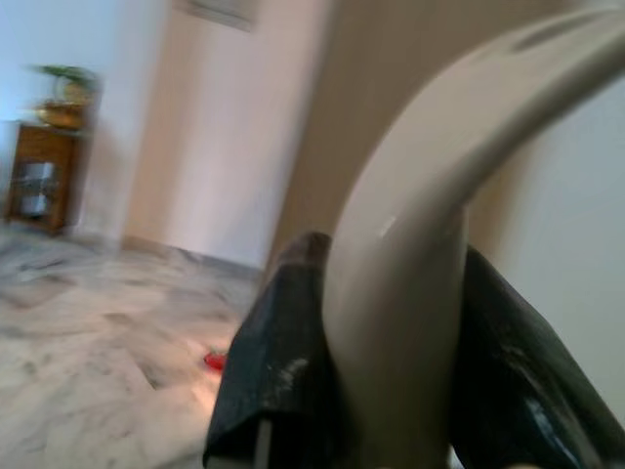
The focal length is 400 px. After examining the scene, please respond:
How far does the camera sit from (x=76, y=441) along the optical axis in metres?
0.980

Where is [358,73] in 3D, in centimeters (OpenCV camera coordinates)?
(8.6, -30.4, 75.7)

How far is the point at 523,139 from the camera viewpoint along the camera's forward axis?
6.0 cm

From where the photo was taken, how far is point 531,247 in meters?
0.710

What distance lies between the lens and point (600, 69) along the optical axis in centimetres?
5.8

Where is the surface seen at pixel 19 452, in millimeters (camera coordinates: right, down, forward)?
(-681, 511, 907)

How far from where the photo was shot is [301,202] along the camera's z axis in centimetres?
77.4

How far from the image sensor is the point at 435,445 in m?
0.062

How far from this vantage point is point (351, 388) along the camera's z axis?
5.7 cm

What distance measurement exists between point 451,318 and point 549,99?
0.036 meters

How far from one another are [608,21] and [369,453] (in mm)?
74

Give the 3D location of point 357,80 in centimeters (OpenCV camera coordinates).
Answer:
(8.4, -29.0, 75.7)

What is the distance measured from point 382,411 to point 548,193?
782mm

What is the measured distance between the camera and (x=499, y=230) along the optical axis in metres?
0.774

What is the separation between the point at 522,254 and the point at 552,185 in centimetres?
13.5

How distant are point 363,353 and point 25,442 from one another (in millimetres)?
1228

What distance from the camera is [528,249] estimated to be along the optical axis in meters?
0.716
